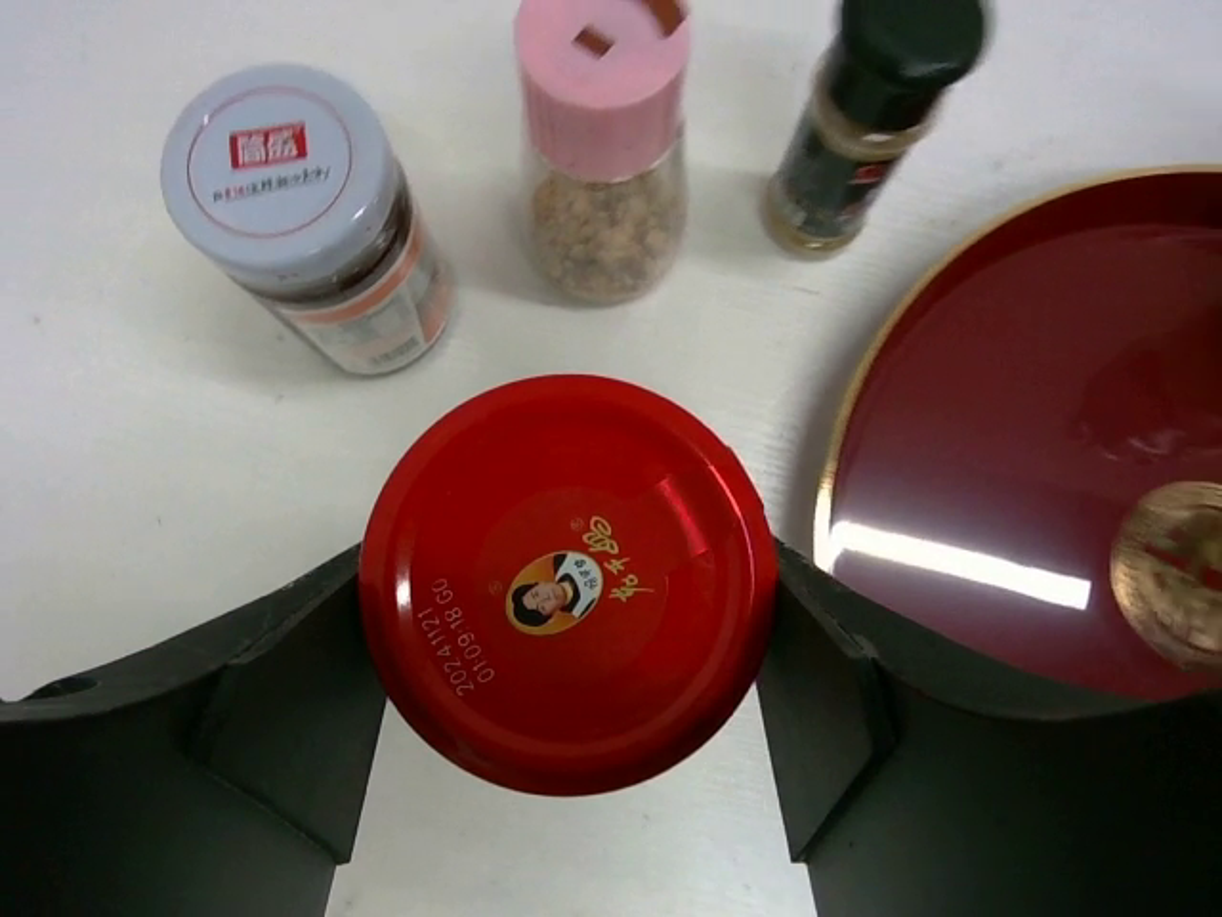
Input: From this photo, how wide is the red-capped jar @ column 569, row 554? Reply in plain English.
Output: It measures about 6.4cm.
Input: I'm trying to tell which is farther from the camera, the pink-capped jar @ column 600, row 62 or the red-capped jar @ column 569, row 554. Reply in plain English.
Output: It would be the pink-capped jar.
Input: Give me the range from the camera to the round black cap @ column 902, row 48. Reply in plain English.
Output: Maybe 19.5cm.
